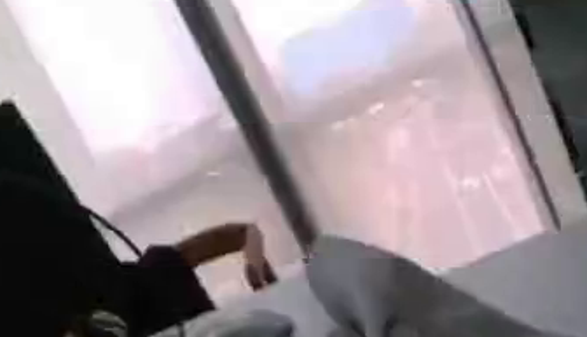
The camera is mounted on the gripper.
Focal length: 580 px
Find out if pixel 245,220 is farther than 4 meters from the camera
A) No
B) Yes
A) No

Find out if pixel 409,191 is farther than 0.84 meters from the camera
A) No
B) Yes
B) Yes

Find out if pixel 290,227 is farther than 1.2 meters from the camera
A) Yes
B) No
A) Yes

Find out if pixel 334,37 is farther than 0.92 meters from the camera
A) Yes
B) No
A) Yes

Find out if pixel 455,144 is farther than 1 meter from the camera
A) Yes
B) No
A) Yes

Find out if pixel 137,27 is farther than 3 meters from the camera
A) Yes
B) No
B) No

